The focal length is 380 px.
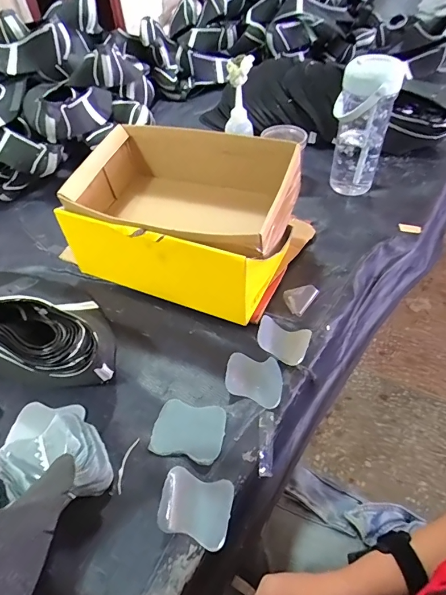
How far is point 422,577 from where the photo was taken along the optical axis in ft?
1.154

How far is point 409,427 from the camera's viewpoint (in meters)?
1.162

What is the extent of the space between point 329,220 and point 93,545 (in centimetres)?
55.8

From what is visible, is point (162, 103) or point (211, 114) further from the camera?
point (162, 103)

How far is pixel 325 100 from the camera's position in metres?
0.768

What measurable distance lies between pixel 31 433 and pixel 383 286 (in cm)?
53.0

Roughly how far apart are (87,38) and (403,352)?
132.2cm

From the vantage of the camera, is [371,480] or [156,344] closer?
[156,344]

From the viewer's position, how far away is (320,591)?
353 millimetres

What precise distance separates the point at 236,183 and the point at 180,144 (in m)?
0.107

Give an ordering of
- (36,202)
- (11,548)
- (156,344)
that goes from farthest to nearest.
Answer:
(36,202), (156,344), (11,548)

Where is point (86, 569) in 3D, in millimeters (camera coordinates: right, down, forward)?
(-124, 247, 345)

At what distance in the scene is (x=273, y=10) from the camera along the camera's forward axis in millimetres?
1108

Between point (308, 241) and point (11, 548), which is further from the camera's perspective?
point (308, 241)

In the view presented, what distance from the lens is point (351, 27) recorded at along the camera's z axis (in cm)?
110.5

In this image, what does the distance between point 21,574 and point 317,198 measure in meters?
0.672

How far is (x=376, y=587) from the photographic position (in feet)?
1.137

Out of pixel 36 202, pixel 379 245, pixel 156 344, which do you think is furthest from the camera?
pixel 36 202

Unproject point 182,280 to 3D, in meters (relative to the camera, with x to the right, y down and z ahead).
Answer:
(-0.053, -0.022, 0.498)

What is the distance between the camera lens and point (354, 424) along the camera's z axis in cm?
117.0

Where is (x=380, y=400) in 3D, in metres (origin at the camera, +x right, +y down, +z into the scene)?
(0.509, 0.332, 1.227)

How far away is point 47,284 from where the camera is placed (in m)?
0.574

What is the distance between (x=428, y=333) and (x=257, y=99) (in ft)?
3.397
